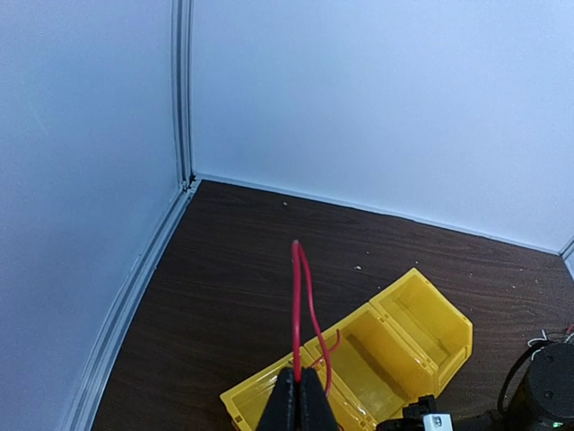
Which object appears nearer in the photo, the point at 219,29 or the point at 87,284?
the point at 87,284

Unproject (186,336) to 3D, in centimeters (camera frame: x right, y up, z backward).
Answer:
(-16.2, -16.6, -40.9)

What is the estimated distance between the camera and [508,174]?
0.60 metres

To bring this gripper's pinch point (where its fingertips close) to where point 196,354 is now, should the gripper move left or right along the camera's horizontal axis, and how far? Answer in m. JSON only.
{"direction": "left", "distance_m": 0.142}

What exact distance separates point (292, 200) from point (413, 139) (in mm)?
298

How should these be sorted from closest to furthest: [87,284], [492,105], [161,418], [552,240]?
[161,418], [87,284], [492,105], [552,240]

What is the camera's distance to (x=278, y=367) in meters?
0.33

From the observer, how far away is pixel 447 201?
0.68m

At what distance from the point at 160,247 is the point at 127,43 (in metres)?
0.35

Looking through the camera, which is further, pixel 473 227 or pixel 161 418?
pixel 473 227

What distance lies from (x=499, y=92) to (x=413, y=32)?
223 mm

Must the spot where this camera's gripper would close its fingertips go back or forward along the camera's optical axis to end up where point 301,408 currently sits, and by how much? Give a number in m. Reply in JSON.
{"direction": "back", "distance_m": 0.022}

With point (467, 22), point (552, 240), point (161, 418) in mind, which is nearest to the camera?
point (161, 418)

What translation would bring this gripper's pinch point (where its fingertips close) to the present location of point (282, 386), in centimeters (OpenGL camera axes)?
(-0.4, 0.7, 1.6)

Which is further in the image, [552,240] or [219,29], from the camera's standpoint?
[552,240]

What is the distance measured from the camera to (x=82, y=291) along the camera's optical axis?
0.35m

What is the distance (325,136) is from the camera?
2.004ft

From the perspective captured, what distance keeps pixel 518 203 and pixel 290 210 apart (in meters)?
0.61

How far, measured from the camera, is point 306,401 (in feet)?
0.23

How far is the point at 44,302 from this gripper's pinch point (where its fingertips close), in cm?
35.2

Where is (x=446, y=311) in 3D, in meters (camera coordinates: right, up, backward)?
(0.245, -0.140, -0.434)

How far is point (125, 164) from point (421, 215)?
662mm

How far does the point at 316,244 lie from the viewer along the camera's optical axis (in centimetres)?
58.8

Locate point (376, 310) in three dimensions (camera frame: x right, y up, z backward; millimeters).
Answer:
(115, -121, -406)

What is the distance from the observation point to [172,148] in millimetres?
617

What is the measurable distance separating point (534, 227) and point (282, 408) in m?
0.95

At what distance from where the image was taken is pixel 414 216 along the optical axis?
0.71 meters
